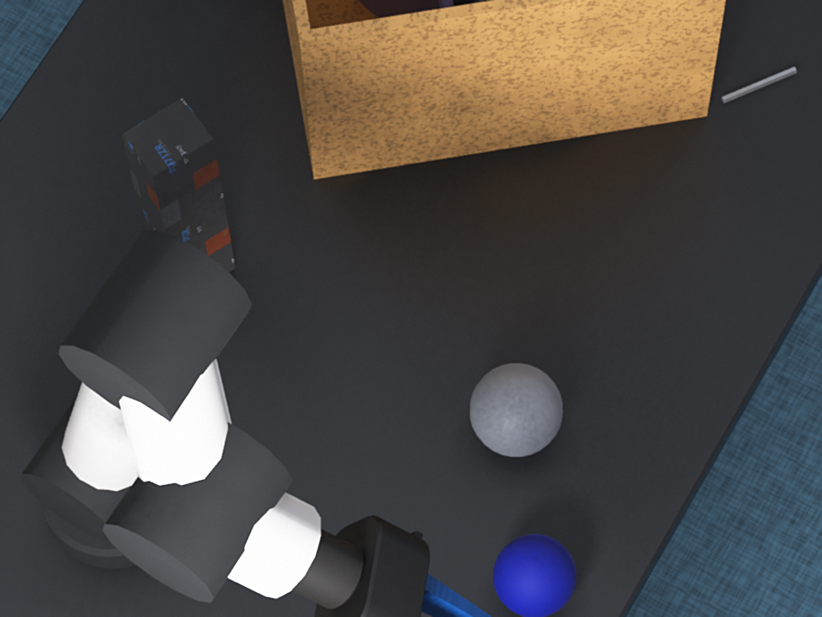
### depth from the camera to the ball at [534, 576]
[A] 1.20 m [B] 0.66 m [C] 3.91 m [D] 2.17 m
D

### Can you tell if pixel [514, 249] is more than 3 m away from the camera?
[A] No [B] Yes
A

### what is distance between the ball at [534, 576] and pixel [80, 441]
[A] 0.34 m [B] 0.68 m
A

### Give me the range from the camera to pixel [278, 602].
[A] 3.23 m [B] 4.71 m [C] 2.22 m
C

